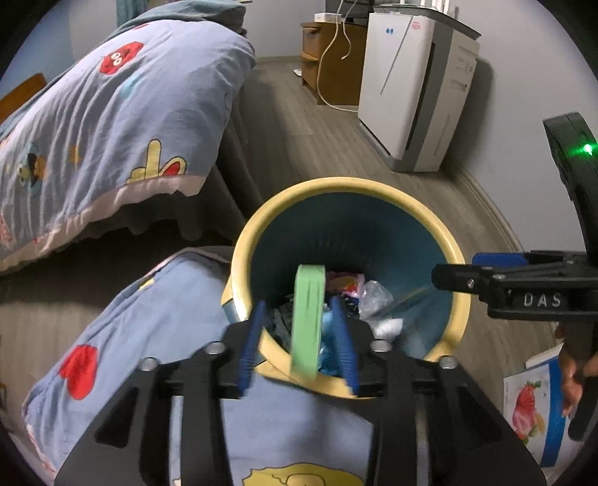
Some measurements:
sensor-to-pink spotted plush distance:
Not in view.
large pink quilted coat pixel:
Not in this picture.
pixel of the white air purifier:
(415, 93)
